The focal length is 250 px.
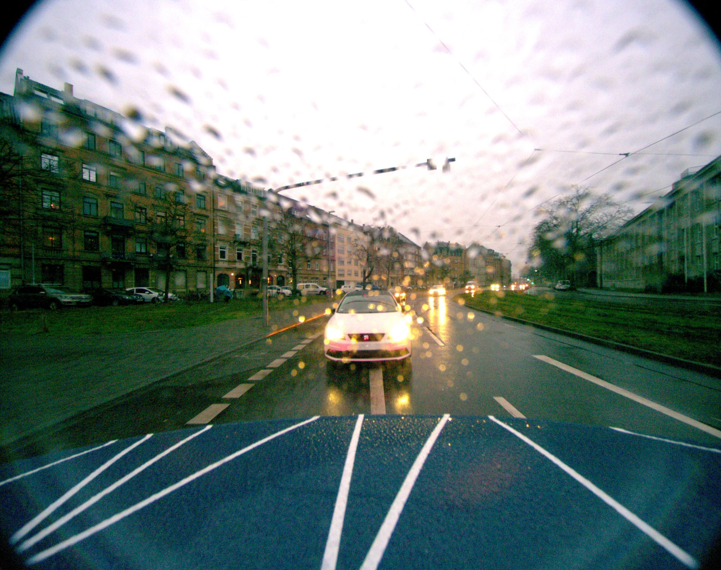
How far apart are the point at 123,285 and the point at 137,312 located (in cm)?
1859

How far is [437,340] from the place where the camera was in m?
7.51

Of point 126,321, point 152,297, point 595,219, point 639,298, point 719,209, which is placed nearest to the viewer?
point 126,321

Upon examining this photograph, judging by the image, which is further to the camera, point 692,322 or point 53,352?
point 692,322

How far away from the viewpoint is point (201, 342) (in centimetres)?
762

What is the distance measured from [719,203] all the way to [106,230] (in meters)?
60.7

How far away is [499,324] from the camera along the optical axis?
10105 mm

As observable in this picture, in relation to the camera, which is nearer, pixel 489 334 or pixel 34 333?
pixel 489 334

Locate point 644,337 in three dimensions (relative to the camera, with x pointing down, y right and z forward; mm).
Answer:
(1354, 7786, 6966)

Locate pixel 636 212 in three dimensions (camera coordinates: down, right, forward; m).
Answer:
(-10.97, 40.12, 37.00)

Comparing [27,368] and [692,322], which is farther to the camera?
[692,322]

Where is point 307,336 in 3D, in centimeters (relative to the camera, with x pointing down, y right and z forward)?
(172, -193, 897)

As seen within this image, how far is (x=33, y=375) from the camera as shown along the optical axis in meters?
4.78

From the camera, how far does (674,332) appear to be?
7348 mm

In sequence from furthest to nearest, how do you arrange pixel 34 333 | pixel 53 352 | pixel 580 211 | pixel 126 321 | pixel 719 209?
pixel 580 211, pixel 719 209, pixel 126 321, pixel 34 333, pixel 53 352

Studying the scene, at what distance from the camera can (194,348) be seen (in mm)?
6969

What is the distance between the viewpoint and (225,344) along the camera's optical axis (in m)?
7.51

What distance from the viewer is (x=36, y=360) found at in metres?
5.65

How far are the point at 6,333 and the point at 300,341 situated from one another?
33.7 feet

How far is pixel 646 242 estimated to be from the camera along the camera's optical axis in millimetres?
41006

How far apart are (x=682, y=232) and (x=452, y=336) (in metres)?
43.0

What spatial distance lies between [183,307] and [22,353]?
1233 centimetres

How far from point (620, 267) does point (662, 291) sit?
137ft
